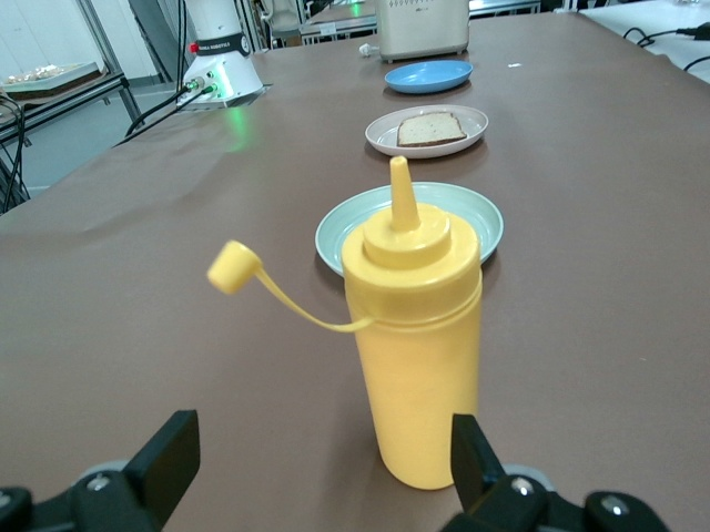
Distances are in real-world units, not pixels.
Find the distance between pixel <41, 202> and pixel <30, 248>. Answer: The distance is about 0.181 metres.
What's the z-distance of pixel <41, 202> from the camera? Answer: Roughly 0.738 metres.
What is the distance between the camera and pixel <298, 353>? Answer: About 0.370 metres.
How far off is pixel <68, 463> from whoever took this picture? Answer: Around 0.313 metres.
What distance is pixel <30, 248> from the camera at? Answer: The camera is 0.603 metres from pixel <30, 248>.
I need to know which of pixel <3, 229> and pixel <590, 380> is farther from the camera. Answer: The farther one is pixel <3, 229>.
What is the depth value of pixel <584, 252>? Answer: 0.423 metres.
